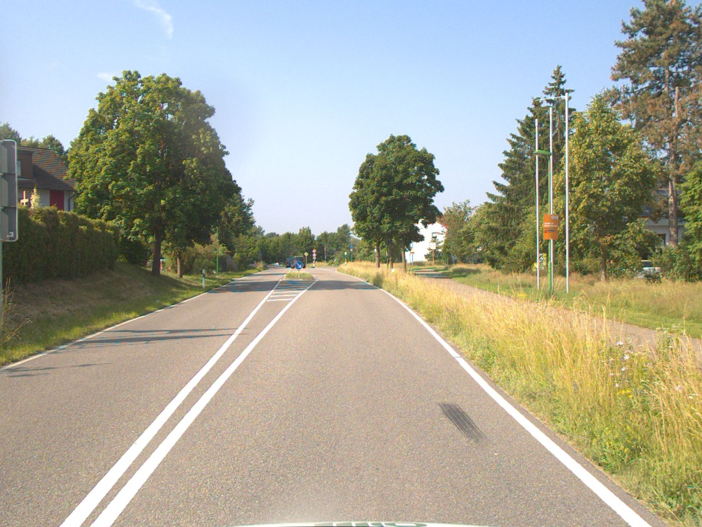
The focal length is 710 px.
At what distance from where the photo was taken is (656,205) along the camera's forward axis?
42.0 metres

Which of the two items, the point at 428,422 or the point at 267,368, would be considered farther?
the point at 267,368

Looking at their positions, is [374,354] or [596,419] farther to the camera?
[374,354]

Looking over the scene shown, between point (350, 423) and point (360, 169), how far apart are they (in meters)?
47.0

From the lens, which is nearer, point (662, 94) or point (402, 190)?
point (662, 94)

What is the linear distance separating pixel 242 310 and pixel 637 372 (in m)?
15.5

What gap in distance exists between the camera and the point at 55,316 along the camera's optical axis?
18572mm

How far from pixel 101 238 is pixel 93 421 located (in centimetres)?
2368

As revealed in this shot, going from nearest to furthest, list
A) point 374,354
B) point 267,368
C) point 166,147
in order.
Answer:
point 267,368
point 374,354
point 166,147

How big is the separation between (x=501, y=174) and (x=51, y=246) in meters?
48.2

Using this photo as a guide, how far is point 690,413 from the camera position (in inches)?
189

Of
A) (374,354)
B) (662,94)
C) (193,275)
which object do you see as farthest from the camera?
(193,275)

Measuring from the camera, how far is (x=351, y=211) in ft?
200

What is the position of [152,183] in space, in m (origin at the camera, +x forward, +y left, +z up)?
(38.89, 10.99, 4.20)

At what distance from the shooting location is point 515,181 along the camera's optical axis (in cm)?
6462

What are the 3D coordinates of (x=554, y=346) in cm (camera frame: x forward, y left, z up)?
(776, -221, -86)

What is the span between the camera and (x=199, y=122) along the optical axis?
35.7 metres

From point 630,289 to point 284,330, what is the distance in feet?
36.3

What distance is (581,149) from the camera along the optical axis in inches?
1279

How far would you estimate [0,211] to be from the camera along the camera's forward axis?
12663mm

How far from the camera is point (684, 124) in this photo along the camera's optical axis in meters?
39.5

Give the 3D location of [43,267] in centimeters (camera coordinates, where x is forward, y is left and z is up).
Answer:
(2178, 956, -11)

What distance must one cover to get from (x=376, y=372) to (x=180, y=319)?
398 inches
